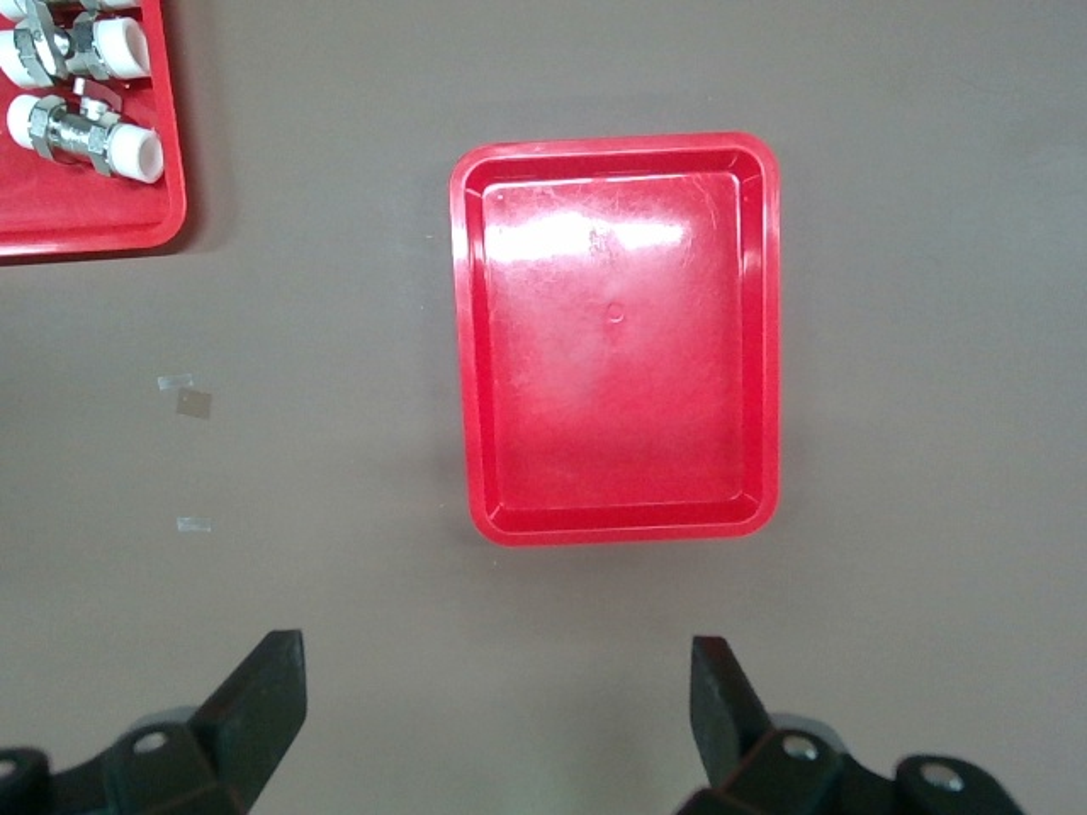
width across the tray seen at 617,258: 26 centimeters
